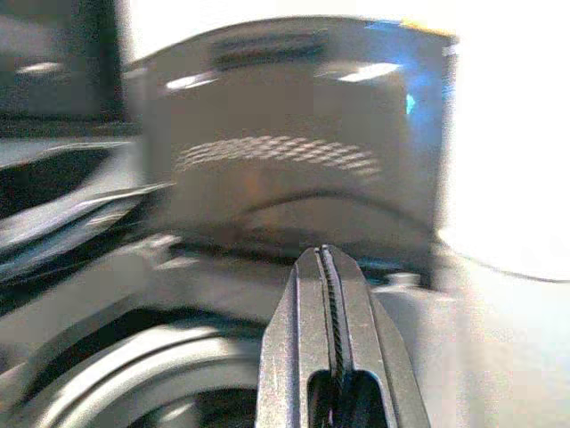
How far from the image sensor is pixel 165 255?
1.760 feet

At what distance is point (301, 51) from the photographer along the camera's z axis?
41.5 centimetres

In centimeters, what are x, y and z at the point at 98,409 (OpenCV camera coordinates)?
(-23.5, 25.6, 44.8)

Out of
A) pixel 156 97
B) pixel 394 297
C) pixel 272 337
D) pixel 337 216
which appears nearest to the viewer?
pixel 272 337

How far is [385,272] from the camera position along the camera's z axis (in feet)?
1.397

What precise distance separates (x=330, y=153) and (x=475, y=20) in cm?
29.5

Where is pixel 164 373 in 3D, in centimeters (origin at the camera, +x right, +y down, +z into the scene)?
(-17.5, 24.2, 51.8)

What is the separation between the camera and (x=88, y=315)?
1.515ft

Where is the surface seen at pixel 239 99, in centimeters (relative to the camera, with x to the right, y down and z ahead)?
(-5.9, -14.0, 46.5)

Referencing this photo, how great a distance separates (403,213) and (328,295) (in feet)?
1.175

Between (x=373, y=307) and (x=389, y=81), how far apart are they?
0.360 m

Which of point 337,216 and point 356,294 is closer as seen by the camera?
point 356,294

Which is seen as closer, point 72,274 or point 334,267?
point 334,267

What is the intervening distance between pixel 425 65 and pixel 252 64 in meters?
0.201

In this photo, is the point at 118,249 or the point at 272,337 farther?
the point at 118,249

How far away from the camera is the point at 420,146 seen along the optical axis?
39.4cm

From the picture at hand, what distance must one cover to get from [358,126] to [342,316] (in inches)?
14.35

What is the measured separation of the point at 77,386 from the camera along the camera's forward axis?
1.453 feet

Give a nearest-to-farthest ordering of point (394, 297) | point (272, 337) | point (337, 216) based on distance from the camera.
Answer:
1. point (272, 337)
2. point (394, 297)
3. point (337, 216)

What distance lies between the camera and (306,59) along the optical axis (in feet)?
1.363

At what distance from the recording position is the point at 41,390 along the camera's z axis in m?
0.407

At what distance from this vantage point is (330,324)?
76 millimetres

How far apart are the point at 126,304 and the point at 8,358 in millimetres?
154
